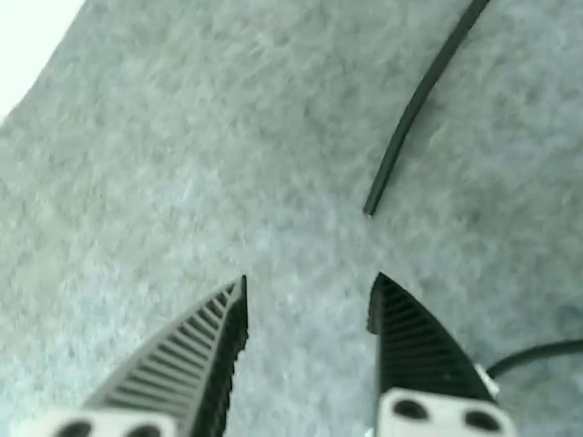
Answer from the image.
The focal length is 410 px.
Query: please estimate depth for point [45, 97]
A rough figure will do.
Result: 23 centimeters
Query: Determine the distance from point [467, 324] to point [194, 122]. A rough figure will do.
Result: 15 centimeters
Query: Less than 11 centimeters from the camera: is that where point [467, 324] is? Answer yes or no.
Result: no
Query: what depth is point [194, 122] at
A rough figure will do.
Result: 20 centimeters
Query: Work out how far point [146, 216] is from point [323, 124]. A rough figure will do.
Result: 10 centimeters
